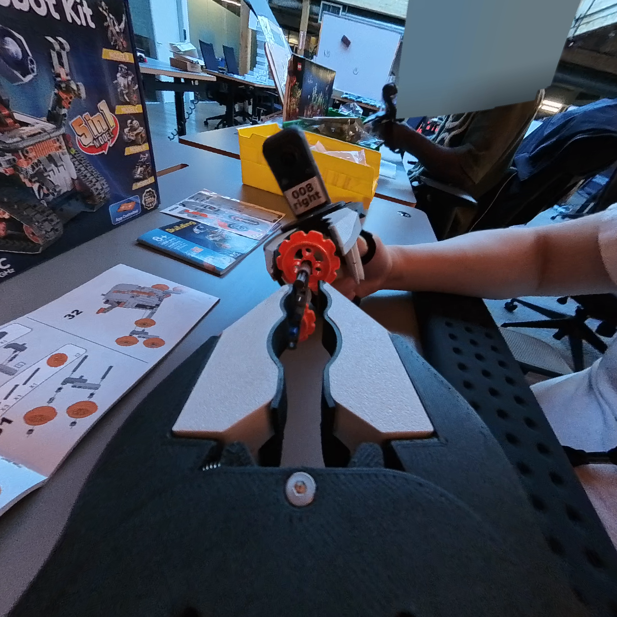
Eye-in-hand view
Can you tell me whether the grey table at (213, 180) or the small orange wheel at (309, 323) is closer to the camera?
the small orange wheel

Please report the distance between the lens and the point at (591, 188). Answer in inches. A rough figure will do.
148 inches

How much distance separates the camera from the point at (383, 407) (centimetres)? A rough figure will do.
7 centimetres

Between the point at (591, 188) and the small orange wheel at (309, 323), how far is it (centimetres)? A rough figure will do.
574 centimetres

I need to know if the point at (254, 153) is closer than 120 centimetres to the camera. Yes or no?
yes

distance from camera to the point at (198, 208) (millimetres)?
437 millimetres

